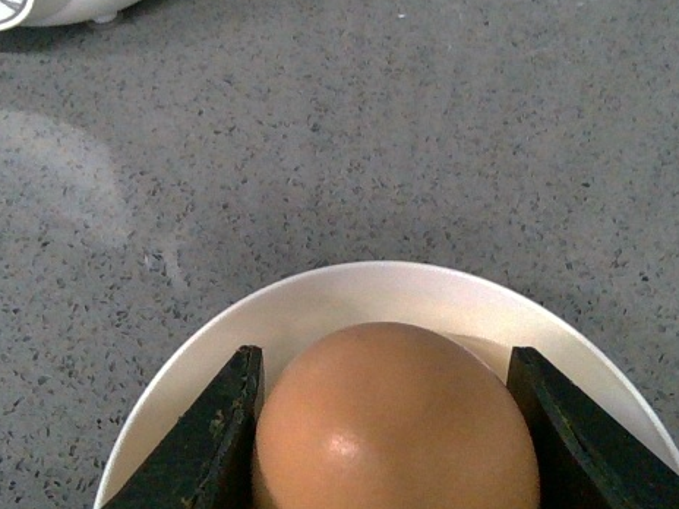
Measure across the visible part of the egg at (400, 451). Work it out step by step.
True size: about 3.9 cm
Edges: (255, 451), (533, 451)
Size in the image = 533 - 255 = 278 px
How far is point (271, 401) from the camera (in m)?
0.087
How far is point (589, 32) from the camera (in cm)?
27.8
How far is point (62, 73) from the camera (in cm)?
27.4
